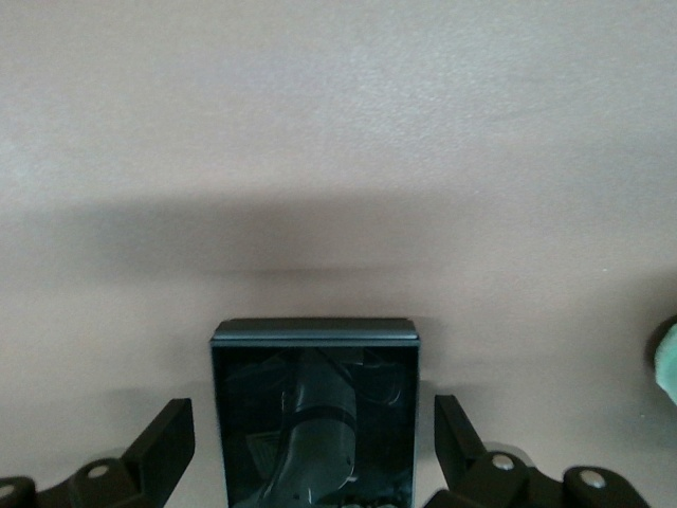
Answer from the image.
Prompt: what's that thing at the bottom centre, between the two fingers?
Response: a dark box with a glossy face

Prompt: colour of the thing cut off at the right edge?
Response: pale teal, with a black part

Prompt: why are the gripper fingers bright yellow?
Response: They aren't yellow, the gripper fingers are black.

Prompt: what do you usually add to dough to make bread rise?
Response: yeast

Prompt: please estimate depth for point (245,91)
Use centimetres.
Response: Roughly 13 cm.

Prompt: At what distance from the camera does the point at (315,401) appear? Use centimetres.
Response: Depth: 14 cm.

